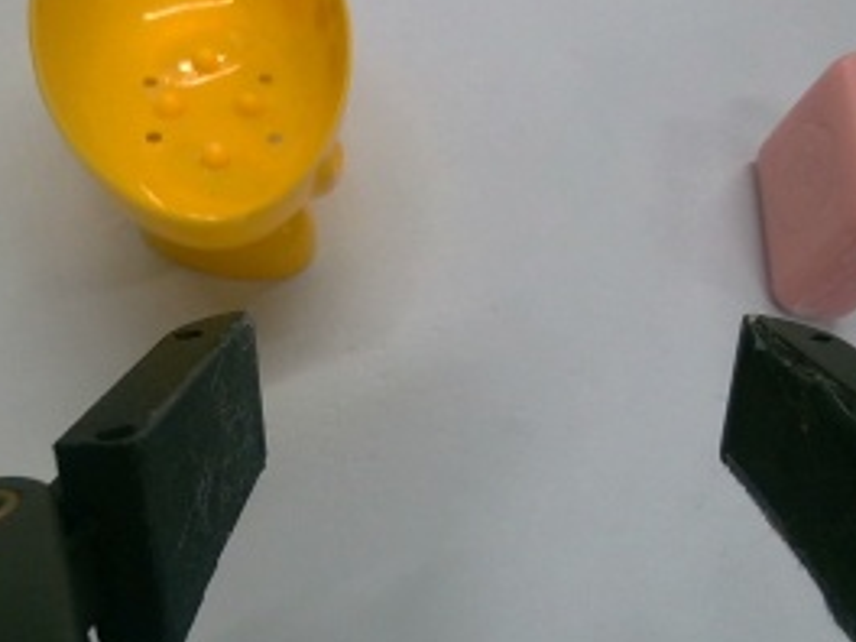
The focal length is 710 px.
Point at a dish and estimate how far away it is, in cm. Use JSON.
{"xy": [196, 108], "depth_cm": 18.0}
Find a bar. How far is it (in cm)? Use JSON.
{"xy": [854, 183], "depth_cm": 20.8}
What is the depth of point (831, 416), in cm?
8.4
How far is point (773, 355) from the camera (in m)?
0.10
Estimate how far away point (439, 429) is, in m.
0.19
